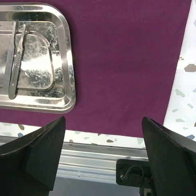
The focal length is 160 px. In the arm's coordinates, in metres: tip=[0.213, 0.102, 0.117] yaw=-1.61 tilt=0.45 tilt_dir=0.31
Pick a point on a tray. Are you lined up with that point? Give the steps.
Tray: pixel (69, 81)
Going straight down, the gripper lands at: (115, 82)
Gap right in the picture ≈ -0.072 m
Gap up in the picture ≈ -0.002 m
Picture right, in the arm's axes = (cos(yaw), sin(yaw)) = (cos(-1.61), sin(-1.61)) = (-0.039, -0.999)
Picture up, in the arm's axes = (-sin(yaw), cos(yaw)) = (0.999, -0.039)
Move = gap right · picture right + gap up · picture up = -0.072 · (-0.039, -0.999) + (-0.002) · (0.999, -0.039) = (0.001, 0.072) m
New position = tip + move = (0.213, 0.102) + (0.001, 0.072) = (0.214, 0.174) m
Distance to move = √(0.001² + 0.072²) = 0.072 m
Lined up (within 0.02 m)? 0.072 ≥ 0.02, so no
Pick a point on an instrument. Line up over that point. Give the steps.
Instrument: pixel (16, 61)
Going straight down, the gripper lands at: (115, 82)
Gap right in the picture ≈ -0.156 m
Gap up in the picture ≈ 0.028 m
Picture right, in the arm's axes = (cos(yaw), sin(yaw)) = (cos(-1.61), sin(-1.61)) = (-0.039, -0.999)
Picture up, in the arm's axes = (-sin(yaw), cos(yaw)) = (0.999, -0.039)
Move = gap right · picture right + gap up · picture up = -0.156 · (-0.039, -0.999) + 0.028 · (0.999, -0.039) = (0.034, 0.155) m
New position = tip + move = (0.213, 0.102) + (0.034, 0.155) = (0.247, 0.257) m
Distance to move = √(0.034² + 0.155²) = 0.159 m
Lined up to begin with (within 0.02 m)? 0.159 ≥ 0.02, so no
